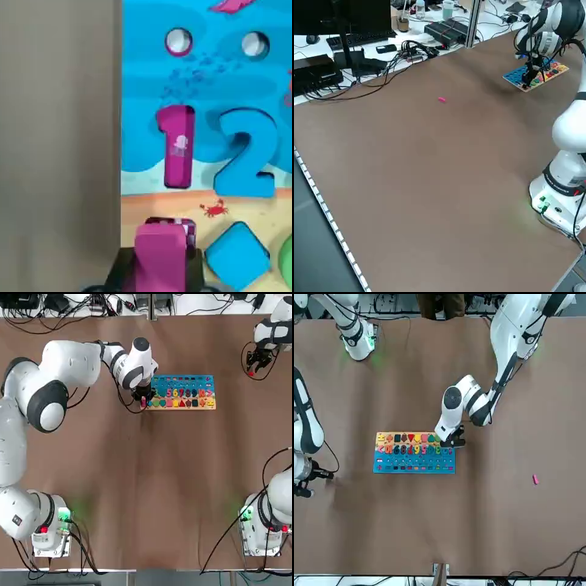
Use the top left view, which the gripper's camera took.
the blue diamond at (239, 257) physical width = 28 millimeters
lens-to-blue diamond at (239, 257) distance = 170 millimeters
